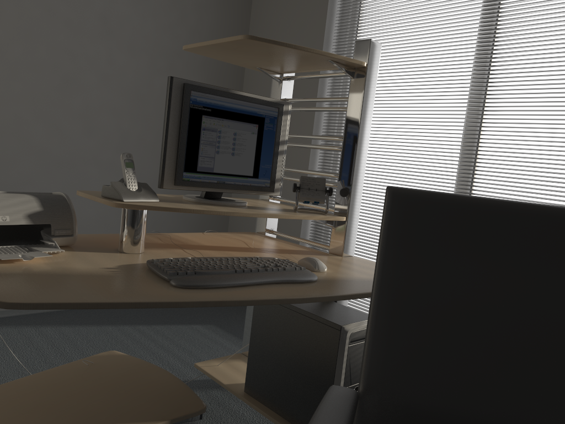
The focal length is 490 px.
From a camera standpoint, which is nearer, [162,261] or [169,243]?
[162,261]

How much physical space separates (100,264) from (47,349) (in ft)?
4.67

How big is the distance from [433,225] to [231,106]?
1.09 meters

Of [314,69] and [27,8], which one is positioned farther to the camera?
[27,8]

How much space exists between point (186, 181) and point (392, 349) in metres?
1.08

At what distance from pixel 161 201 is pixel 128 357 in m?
0.63

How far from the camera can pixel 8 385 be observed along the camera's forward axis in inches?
60.3

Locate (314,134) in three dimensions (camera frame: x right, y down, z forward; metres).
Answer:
(0.21, -0.51, 3.23)

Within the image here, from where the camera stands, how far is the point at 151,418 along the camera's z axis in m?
1.43

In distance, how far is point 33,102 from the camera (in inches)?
110

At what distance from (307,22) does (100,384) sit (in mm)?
2598

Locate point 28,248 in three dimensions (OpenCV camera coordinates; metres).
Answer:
(-0.73, 0.11, 1.40)

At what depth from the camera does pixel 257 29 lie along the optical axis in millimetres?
3658

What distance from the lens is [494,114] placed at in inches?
95.0

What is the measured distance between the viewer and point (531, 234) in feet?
2.68

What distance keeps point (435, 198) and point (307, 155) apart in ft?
7.94

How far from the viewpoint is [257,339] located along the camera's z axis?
1915 mm

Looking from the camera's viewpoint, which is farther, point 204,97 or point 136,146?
point 136,146

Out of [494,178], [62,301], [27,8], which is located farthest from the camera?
[27,8]

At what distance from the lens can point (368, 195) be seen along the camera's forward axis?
10.2 feet

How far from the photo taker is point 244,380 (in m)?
2.07

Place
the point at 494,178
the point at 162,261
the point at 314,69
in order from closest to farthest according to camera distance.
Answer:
the point at 162,261 → the point at 314,69 → the point at 494,178

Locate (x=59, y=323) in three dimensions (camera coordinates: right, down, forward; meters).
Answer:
(-1.29, 0.65, 2.84)
